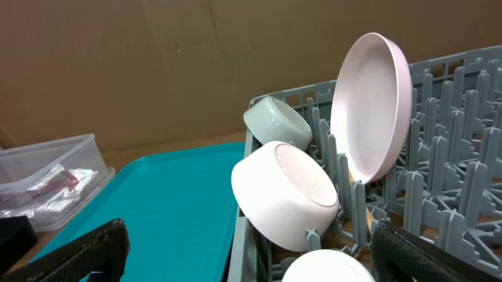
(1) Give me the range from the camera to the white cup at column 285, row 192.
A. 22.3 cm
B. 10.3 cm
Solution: A
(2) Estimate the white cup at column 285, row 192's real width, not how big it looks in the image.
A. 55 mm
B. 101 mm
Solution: B
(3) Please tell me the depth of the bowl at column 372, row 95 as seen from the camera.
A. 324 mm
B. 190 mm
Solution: A
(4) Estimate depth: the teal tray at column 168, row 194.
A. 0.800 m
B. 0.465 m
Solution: B
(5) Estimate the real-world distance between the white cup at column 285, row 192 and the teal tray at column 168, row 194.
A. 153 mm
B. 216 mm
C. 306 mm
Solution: C
